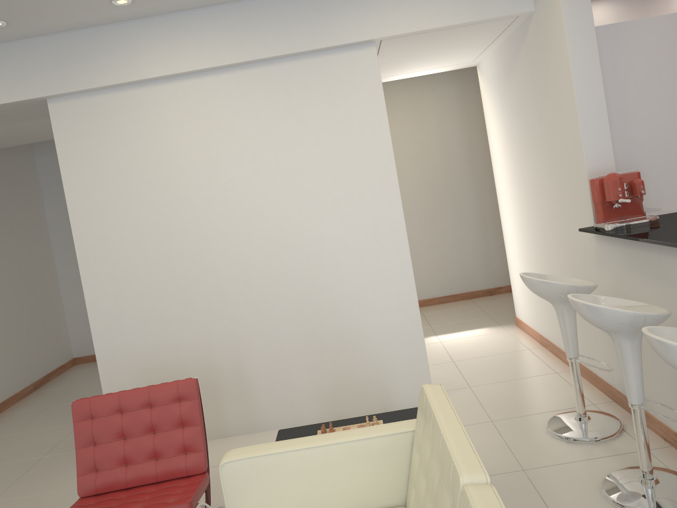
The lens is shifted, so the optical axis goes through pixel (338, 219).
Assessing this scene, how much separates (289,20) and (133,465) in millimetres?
3069

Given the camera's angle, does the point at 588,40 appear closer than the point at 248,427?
Yes

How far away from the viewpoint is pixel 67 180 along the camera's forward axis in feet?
14.4

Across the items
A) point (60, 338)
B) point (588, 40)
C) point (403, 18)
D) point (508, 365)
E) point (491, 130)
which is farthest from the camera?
point (60, 338)

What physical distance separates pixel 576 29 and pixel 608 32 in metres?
0.33

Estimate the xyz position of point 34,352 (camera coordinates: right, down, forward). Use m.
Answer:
(-3.67, 1.60, 7.07)

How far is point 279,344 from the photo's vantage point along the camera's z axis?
445cm

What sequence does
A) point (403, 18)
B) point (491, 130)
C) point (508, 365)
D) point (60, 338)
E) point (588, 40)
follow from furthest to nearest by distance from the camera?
point (60, 338), point (491, 130), point (508, 365), point (403, 18), point (588, 40)

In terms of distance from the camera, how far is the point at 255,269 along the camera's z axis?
4.42 metres

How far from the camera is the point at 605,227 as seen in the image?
3.50 meters

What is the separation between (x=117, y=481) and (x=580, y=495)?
2.41 m

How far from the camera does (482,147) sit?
25.5 ft

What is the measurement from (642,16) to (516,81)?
203cm

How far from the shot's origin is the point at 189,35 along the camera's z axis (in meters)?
4.26

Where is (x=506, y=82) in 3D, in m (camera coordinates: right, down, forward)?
(1.49, -1.21, 5.19)

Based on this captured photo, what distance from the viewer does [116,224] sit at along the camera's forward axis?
174 inches

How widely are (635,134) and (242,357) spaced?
3.23 metres

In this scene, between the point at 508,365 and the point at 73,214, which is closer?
the point at 73,214

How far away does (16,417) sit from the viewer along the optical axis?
19.6 ft

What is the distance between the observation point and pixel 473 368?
509 cm

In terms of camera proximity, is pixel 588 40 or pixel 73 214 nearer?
pixel 588 40

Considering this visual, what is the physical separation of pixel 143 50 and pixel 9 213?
3923mm

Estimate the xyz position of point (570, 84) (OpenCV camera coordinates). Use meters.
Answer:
(1.52, -0.88, 3.84)
